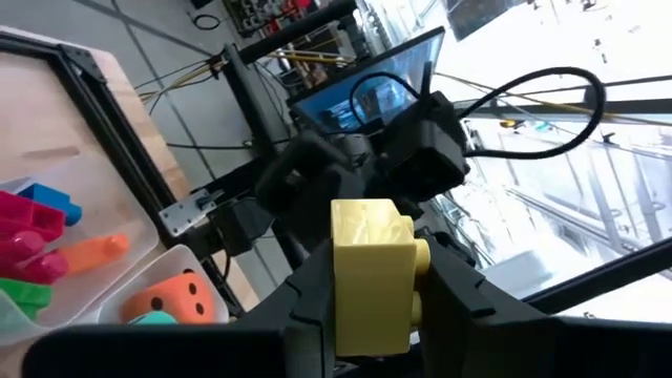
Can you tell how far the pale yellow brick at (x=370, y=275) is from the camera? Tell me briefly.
Measured from the camera, the pale yellow brick at (x=370, y=275) is 78 mm away.
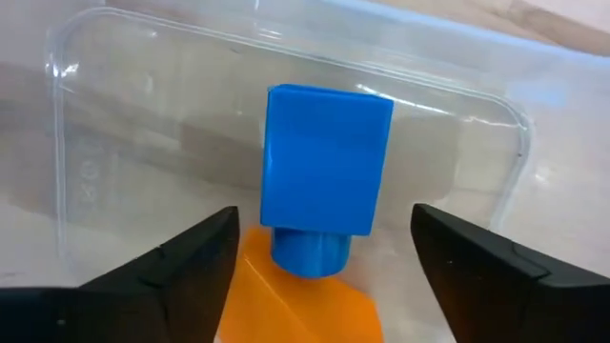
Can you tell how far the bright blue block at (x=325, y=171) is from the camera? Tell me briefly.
Measured from the camera, the bright blue block at (x=325, y=171) is 85 mm away.
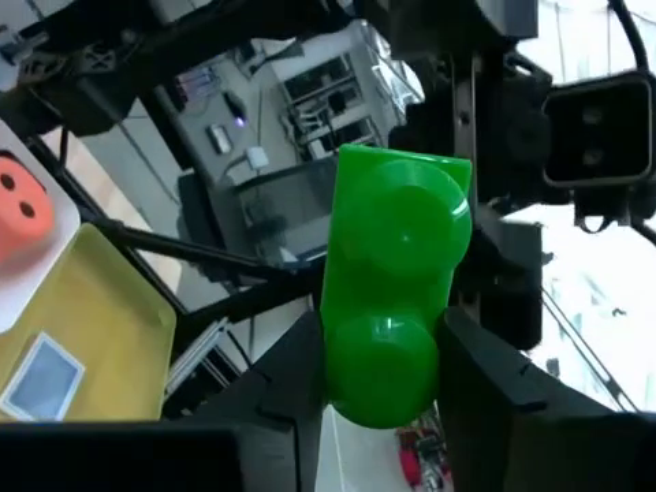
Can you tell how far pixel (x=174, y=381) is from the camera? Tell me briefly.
Measured from the camera, pixel (x=174, y=381) is 629 mm away.
